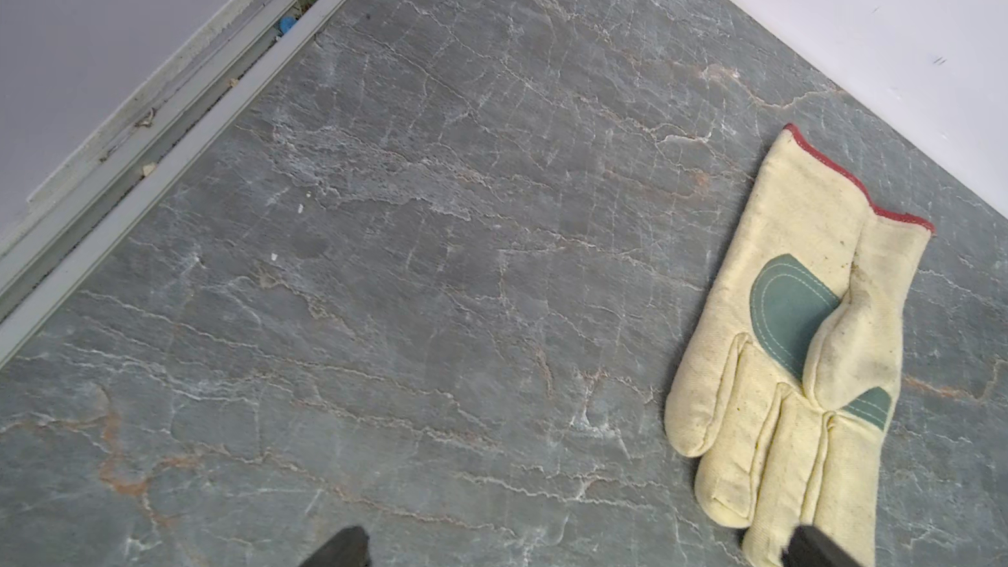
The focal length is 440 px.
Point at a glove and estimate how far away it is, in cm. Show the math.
Pixel: (786, 386)
Edges: (755, 566), (827, 159)
Size in the image = √((827 − 755)² + (566 − 159)²) = 413 px
Actual size ≈ 24.7 cm
Distance from the camera = focal length × actual size ÷ size in the image = 440 × 24.7 ÷ 413 = 26.3 cm
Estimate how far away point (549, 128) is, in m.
0.255
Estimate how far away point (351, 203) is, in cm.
20.9
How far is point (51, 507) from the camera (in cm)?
15.2
